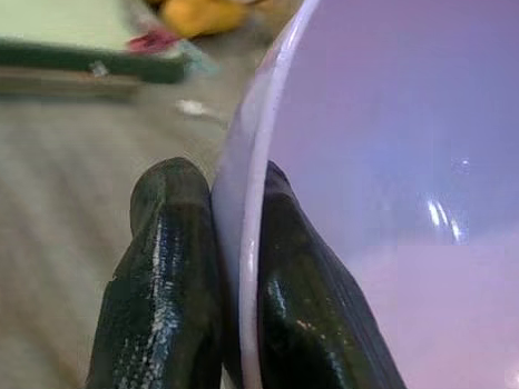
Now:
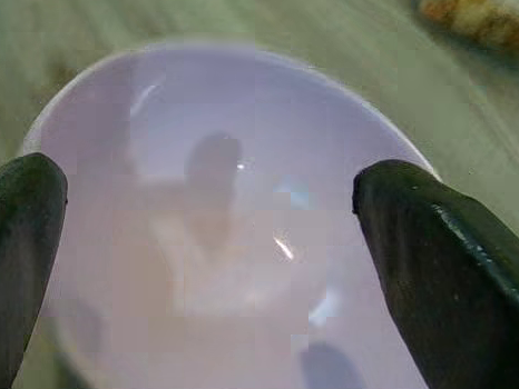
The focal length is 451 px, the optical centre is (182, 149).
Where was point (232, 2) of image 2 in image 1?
[142, 145]
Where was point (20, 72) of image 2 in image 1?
out of view
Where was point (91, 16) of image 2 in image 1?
out of view
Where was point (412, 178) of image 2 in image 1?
on the gripper
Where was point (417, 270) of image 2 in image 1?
on the gripper
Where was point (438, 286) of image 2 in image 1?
on the gripper
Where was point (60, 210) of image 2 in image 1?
on the gripper
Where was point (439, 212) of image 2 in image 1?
on the gripper
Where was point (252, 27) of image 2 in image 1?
hidden
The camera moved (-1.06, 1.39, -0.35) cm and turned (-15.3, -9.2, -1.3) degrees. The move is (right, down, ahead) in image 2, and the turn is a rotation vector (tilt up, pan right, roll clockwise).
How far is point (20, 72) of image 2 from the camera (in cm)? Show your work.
Match in image 1: out of view, so can't triangulate
Estimated depth ≈ 21.3 cm
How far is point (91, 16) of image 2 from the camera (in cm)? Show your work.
Match in image 1: out of view, so can't triangulate
Estimated depth ≈ 24.9 cm
